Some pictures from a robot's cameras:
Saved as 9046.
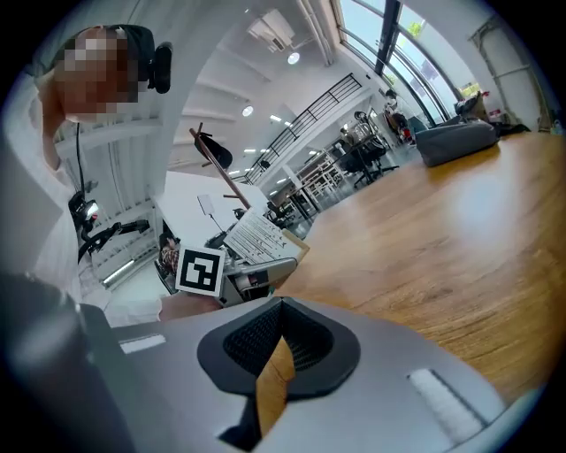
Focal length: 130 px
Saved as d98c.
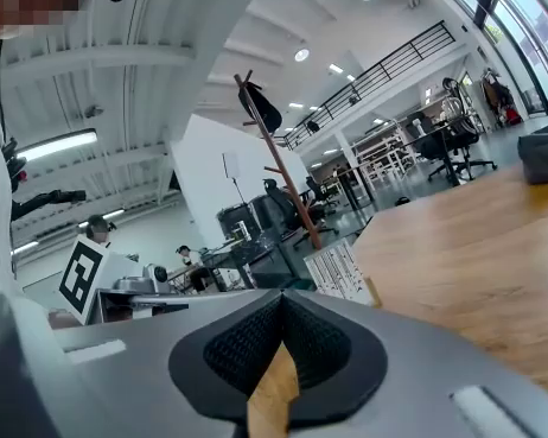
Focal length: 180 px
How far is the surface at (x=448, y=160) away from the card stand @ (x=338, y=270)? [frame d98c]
~179 cm
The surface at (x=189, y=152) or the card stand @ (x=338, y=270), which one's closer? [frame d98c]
The card stand @ (x=338, y=270)
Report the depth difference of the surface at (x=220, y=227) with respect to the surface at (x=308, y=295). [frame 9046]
~277 cm
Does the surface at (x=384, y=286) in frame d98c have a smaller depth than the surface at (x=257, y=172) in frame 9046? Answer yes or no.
Yes
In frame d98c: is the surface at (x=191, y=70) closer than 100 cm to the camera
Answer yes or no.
No
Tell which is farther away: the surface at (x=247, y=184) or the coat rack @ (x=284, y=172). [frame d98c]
The surface at (x=247, y=184)
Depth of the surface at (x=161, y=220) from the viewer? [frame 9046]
~284 cm
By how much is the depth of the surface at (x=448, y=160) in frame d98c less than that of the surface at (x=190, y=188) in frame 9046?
182 cm
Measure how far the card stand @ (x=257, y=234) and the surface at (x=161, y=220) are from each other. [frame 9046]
~414 cm
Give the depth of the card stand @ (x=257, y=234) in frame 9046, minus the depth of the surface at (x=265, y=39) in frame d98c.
-343 cm
